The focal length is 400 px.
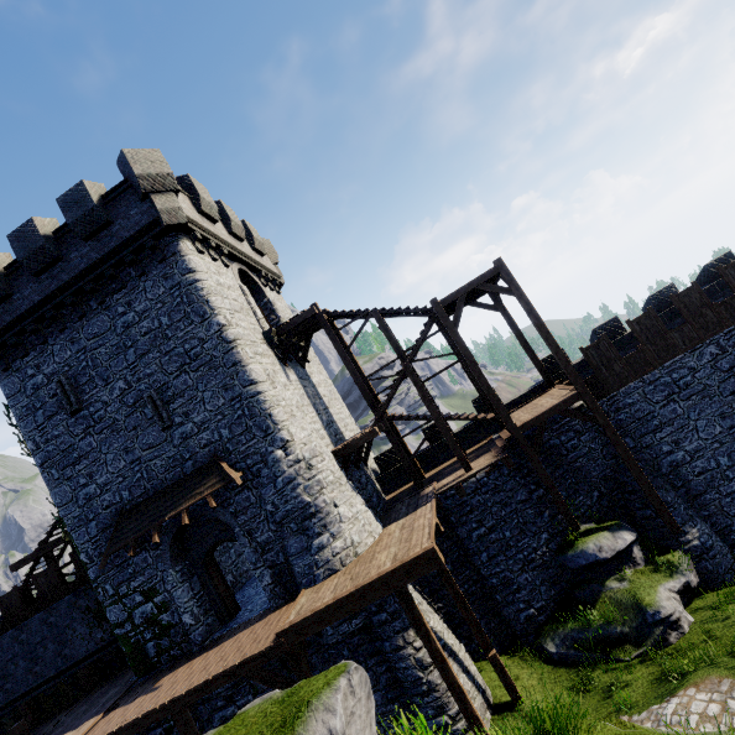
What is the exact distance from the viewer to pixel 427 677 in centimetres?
1197

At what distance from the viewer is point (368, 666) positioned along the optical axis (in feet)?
42.2

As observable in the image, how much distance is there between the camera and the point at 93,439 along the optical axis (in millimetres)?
15754

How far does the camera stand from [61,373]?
52.8 feet

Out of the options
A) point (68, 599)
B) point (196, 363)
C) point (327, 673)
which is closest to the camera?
point (327, 673)

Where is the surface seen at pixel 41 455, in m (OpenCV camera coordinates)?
(-12.93, 3.51, 16.15)

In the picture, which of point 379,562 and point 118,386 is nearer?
point 379,562

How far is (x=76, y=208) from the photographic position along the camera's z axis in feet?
49.2

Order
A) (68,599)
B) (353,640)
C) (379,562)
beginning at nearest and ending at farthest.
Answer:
(379,562)
(353,640)
(68,599)

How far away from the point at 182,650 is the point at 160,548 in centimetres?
371

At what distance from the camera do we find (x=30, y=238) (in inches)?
603

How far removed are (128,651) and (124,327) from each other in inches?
481

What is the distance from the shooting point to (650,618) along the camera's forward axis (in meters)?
12.2

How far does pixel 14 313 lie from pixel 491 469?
65.2 feet

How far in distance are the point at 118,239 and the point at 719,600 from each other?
78.9 feet

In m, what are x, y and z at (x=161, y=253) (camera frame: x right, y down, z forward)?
(-7.87, -4.39, 15.30)

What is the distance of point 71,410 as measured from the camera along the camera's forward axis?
15.7 meters

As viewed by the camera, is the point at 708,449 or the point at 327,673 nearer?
the point at 327,673

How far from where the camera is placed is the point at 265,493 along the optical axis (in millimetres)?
14304

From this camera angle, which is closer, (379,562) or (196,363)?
(379,562)

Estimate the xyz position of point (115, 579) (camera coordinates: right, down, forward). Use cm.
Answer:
(-953, 804, 1542)

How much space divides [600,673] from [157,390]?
1766 centimetres

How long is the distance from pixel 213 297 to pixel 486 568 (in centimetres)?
1453
